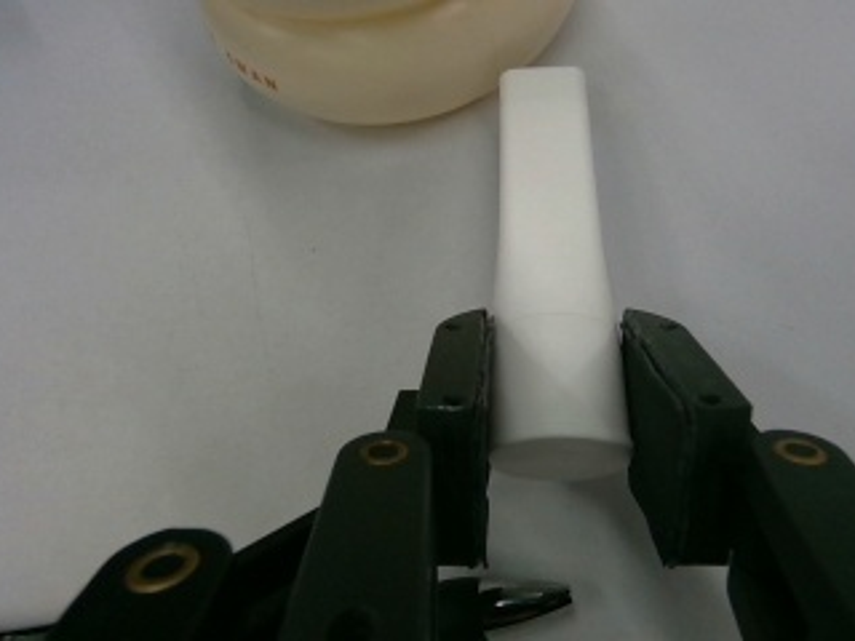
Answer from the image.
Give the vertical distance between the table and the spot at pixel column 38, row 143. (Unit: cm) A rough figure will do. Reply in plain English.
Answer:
It's 0 centimeters up.
